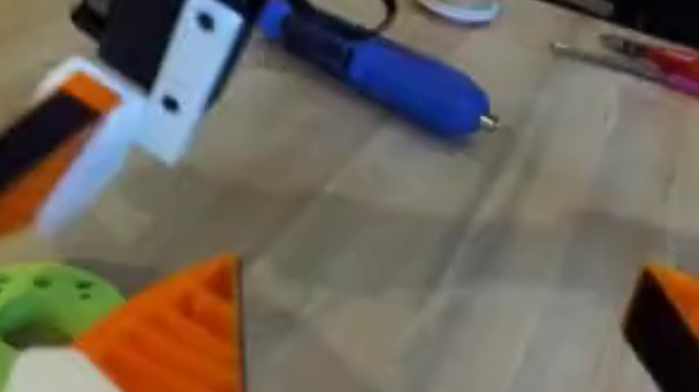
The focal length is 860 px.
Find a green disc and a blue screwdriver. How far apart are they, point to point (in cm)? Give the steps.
Green disc: pixel (17, 307), depth ≈ 39.2 cm
Blue screwdriver: pixel (414, 84), depth ≈ 60.6 cm
Difference in the image plane ≈ 26.5 cm
Depth difference = 60.6 - 39.2 = 21.4 cm
Straight-line distance = √(difference in the image plane² + depth difference²) = √(26.5² + 21.4²) = 34.1 cm
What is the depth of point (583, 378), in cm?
43.5
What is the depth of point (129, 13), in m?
0.28
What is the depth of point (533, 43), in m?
0.80
